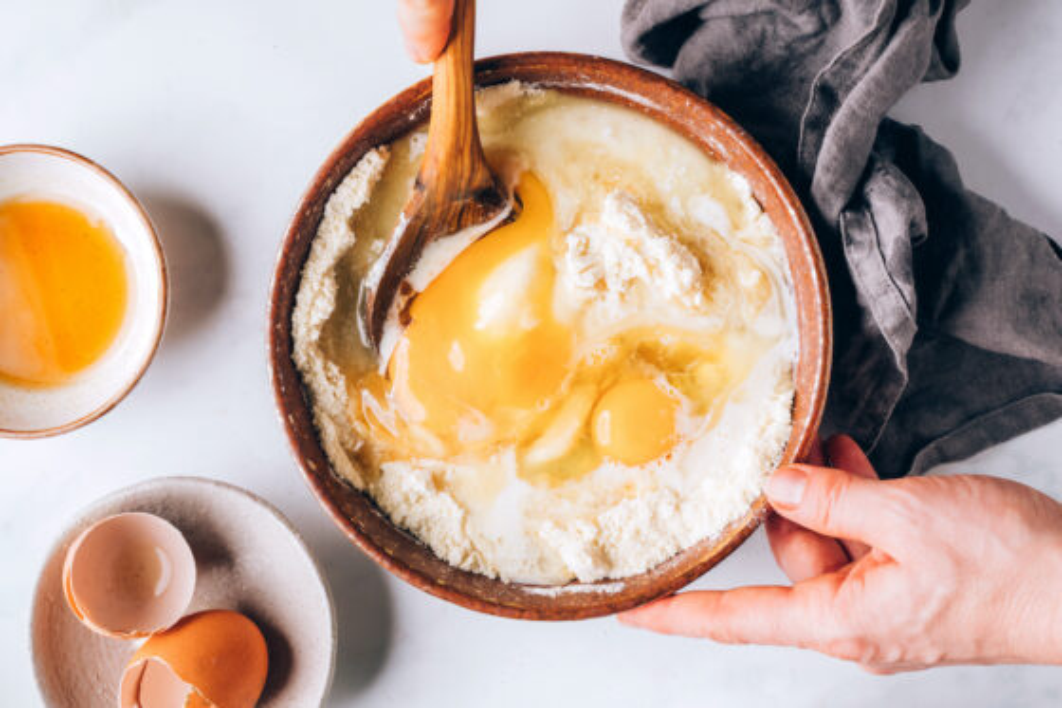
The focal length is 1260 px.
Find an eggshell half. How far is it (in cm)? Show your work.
Location: (129, 576)
Edge pixels: (63, 591), (194, 558)
Span in the image = √((194 - 63)² + (591 - 558)²) = 135 px
Actual span ≈ 4.8 cm
Distance = focal length × actual span / span in the image = 1260 × 4.8 / 135 = 44.8 cm
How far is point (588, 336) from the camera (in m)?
0.447
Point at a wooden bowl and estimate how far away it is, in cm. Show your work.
Location: (668, 114)
Edge pixels: (384, 566), (714, 107)
Span in the image = √((714 - 384)² + (566 - 107)²) = 565 px
Actual span ≈ 19.1 cm
Distance = focal length × actual span / span in the image = 1260 × 19.1 / 565 = 42.6 cm
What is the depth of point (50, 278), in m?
0.466
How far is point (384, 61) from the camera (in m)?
0.475
